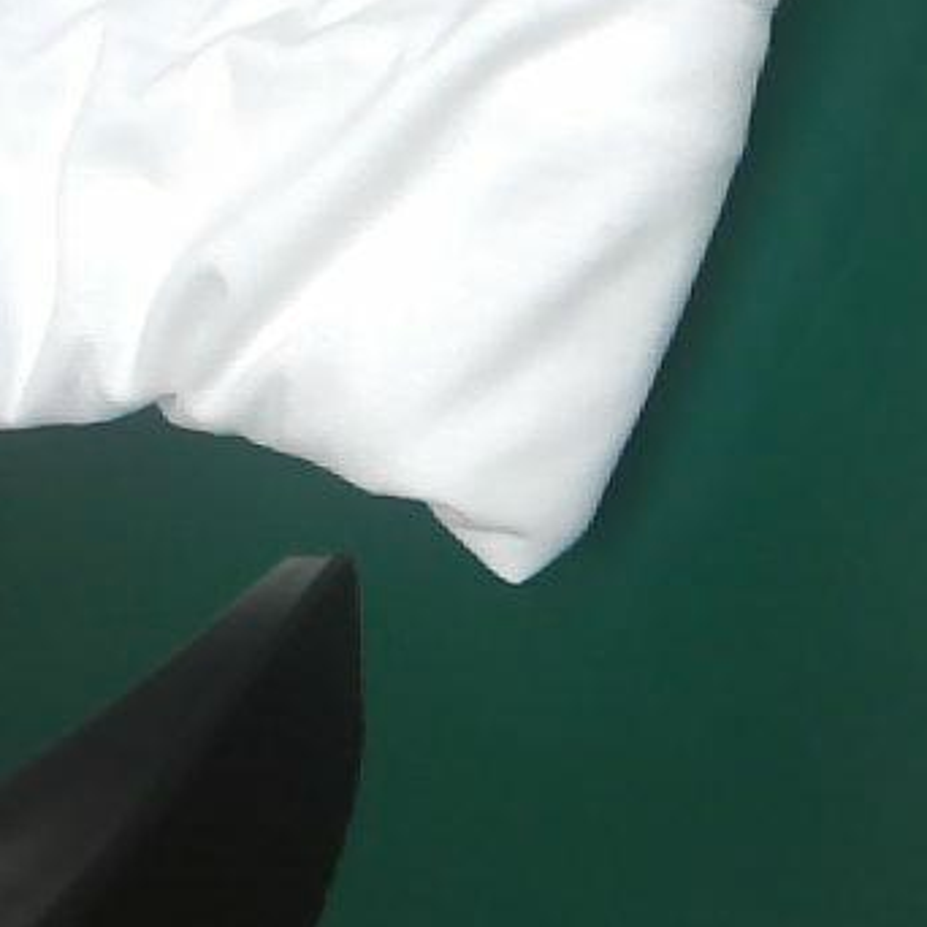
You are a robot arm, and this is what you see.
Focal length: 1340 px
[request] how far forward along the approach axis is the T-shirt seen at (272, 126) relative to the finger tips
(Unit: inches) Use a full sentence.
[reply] The remaining forward travel before the fingers are even with the T-shirt seen at (272, 126) is 6.5in.
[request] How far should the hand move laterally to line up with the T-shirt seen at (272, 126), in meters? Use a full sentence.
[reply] Measured sideways from the fingers, the position of the T-shirt seen at (272, 126) is 0.078m left.
